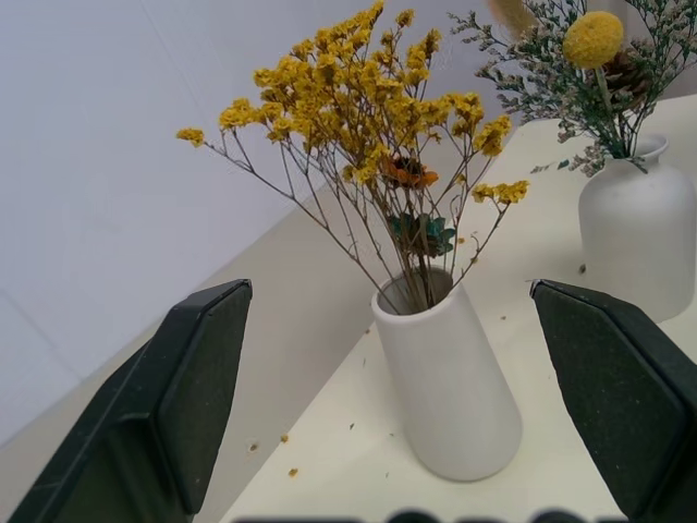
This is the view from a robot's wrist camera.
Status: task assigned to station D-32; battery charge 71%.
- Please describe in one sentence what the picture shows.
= Two black gripper jaws are positioned on either side of a white vase of dried yellow flowers on a pale surface, with a second white vase of greenery and a yellow bloom at the right.
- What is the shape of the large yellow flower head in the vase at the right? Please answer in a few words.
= Round, like a ball
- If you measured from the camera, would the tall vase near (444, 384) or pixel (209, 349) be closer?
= pixel (209, 349)
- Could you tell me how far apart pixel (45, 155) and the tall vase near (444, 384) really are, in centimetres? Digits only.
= 57.3
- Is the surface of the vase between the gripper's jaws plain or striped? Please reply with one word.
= Plain
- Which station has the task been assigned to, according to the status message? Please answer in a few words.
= Station D-32
